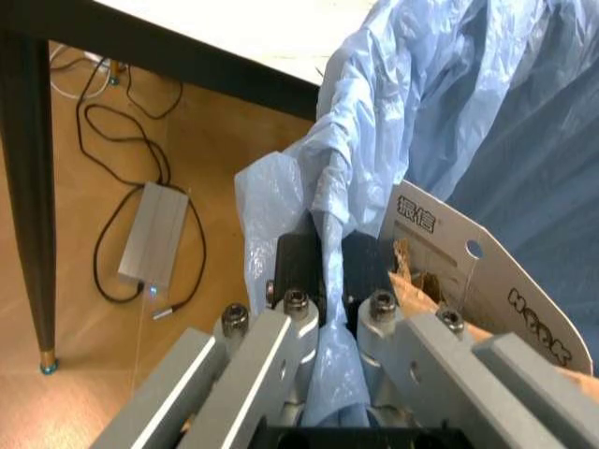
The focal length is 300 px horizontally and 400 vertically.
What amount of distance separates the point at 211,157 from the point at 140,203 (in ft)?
1.02

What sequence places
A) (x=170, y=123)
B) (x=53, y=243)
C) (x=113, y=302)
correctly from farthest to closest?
(x=170, y=123)
(x=113, y=302)
(x=53, y=243)

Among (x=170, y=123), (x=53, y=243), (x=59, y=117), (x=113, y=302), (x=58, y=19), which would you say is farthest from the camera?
(x=170, y=123)

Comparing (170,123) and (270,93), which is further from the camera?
(170,123)

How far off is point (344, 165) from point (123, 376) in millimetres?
817

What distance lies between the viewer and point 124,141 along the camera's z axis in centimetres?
99.8

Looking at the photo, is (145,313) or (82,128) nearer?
(145,313)

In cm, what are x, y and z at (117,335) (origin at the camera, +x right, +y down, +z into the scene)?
(-45.9, 20.6, 76.8)

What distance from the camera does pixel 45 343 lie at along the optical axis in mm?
604

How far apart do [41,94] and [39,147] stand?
58 mm

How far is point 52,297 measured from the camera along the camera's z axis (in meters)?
0.52

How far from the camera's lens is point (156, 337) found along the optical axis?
805mm

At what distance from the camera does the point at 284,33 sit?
275 millimetres

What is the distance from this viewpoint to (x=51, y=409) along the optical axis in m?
0.66

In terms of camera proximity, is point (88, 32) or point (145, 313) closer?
point (88, 32)

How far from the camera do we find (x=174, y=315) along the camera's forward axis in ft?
2.78

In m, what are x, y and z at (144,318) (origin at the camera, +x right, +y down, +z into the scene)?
(-0.411, 0.183, 0.811)

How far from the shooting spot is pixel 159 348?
2.608 feet

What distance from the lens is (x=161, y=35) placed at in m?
0.23

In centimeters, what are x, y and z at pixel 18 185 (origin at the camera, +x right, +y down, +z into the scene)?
(-33.2, -3.7, 35.7)

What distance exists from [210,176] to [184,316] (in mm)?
403

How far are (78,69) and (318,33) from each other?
110.1 cm

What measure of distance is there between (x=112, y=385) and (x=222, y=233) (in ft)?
1.45
